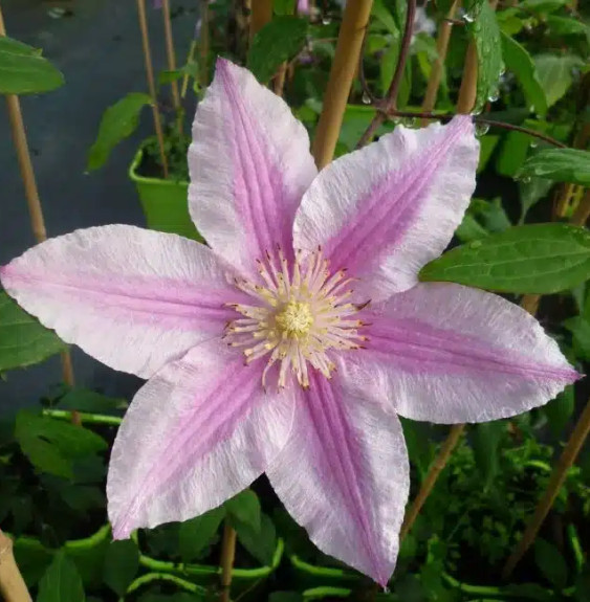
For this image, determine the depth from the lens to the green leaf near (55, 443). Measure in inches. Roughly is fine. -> Around 16 in.
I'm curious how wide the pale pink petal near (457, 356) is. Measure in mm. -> Around 35 mm.
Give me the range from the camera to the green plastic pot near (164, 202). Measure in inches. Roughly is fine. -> Around 30 in.
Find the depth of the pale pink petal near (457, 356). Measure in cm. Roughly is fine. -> Around 28 cm.
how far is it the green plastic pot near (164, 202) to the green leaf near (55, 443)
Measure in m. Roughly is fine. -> Around 0.37 m.
